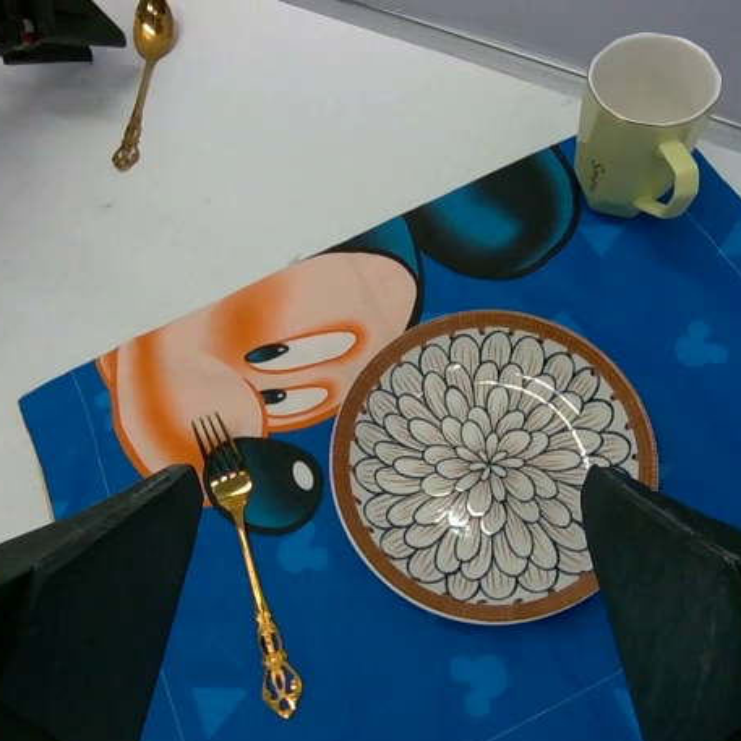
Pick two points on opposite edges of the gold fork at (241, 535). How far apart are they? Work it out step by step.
Physical size ≈ 20.8 cm
Opposite edges: (209, 417), (291, 714)
Size in the image = √((291 − 209)² + (714 − 417)²) = 308 px
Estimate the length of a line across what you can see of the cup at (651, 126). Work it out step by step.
Physical size ≈ 7.7 cm
Opposite edges: (580, 113), (698, 136)
Size in the image = √((698 − 580)² + (136 − 113)²) = 120 px
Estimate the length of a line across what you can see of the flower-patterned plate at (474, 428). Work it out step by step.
Physical size ≈ 20.3 cm
Opposite edges: (410, 599), (564, 330)
Size in the image = √((564 − 410)² + (599 − 330)²) = 310 px
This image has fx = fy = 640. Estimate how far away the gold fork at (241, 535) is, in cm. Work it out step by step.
Depth = focal length × physical size ÷ size in the image = 640 × 20.8 ÷ 308 = 43.2 cm
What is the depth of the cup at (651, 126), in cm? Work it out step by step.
Depth = focal length × physical size ÷ size in the image = 640 × 7.7 ÷ 120 = 41.1 cm
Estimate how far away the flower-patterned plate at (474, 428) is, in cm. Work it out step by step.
Depth = focal length × physical size ÷ size in the image = 640 × 20.3 ÷ 310 = 41.9 cm
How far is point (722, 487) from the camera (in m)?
0.410
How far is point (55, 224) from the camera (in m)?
0.566
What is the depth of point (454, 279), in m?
0.493
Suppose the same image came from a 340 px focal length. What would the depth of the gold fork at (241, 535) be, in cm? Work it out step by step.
Depth = focal length × physical size ÷ size in the image = 340 × 20.8 ÷ 308 = 23.0 cm
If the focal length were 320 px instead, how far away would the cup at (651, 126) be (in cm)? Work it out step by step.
Depth = focal length × physical size ÷ size in the image = 320 × 7.7 ÷ 120 = 20.5 cm
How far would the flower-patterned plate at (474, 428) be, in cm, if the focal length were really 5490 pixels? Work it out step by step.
Depth = focal length × physical size ÷ size in the image = 5490 × 20.3 ÷ 310 = 359.5 cm
